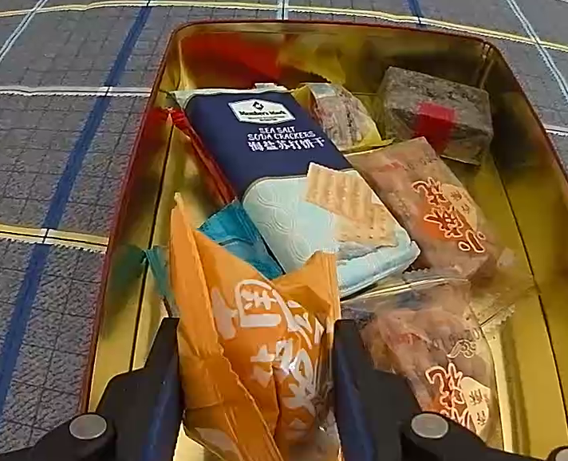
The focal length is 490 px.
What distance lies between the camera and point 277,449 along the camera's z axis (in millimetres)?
104

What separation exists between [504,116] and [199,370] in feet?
0.679

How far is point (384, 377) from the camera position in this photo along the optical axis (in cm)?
9.3

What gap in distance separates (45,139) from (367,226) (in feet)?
0.611

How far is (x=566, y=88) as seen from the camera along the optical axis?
306mm

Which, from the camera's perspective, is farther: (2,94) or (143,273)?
(2,94)

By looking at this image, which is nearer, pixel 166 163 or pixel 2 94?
pixel 166 163

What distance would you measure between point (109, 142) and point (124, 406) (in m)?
0.200

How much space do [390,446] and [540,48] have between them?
37.1 centimetres

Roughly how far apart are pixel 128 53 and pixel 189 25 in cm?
9.1

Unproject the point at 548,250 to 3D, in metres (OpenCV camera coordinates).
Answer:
(0.119, 0.010, 0.198)

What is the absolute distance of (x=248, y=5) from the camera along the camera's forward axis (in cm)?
34.3

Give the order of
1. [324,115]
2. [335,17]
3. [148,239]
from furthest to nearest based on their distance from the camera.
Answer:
[335,17], [324,115], [148,239]

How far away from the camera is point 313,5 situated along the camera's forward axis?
0.346 m

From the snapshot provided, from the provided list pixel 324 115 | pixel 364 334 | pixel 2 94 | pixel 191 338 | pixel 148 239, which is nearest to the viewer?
pixel 191 338

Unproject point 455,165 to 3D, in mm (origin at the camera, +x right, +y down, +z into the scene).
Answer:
(93, -34, 253)

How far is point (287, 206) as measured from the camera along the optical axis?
0.179m

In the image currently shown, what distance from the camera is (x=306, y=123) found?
0.729 feet

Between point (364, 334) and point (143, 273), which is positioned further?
point (143, 273)

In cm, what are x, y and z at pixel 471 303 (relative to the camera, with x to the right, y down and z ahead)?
(7.7, 3.0, 19.0)

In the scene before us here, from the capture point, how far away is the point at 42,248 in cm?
21.0

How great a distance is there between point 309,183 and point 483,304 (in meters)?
0.090

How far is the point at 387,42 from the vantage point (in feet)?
0.815
